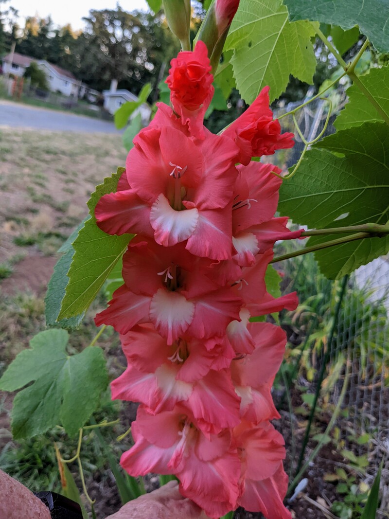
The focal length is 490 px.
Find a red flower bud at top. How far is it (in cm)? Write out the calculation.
Pixel: (191, 86)
Endpoints: (196, 44), (196, 136)
Apparent size = 136 − 44 = 92 px
Physical size ≈ 6.9 cm
Depth = focal length × physical size / apparent size = 490 × 6.9 / 92 = 36.8 cm
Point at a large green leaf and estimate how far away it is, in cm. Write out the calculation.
Pixel: (92, 257)
Endpoints: (75, 315), (119, 168)
Apparent size = √((119 − 75)² + (315 − 168)²) = 153 px
Physical size ≈ 11.8 cm
Depth = focal length × physical size / apparent size = 490 × 11.8 / 153 = 37.8 cm
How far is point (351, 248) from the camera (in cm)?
55.6
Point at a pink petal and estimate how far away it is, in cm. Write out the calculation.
Pixel: (217, 172)
Endpoints: (211, 208), (221, 136)
Apparent size = √((221 − 211)² + (208 − 136)²) = 73 px
Physical size ≈ 5.2 cm
Depth = focal length × physical size / apparent size = 490 × 5.2 / 73 = 34.9 cm
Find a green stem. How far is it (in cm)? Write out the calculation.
Pixel: (322, 246)
Endpoints: (270, 261), (371, 234)
Apparent size = √((371 − 270)² + (261 − 234)²) = 105 px
Physical size ≈ 9.2 cm
Depth = focal length × physical size / apparent size = 490 × 9.2 / 105 = 42.9 cm
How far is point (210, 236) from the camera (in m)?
0.345
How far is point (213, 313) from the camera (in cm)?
37.5
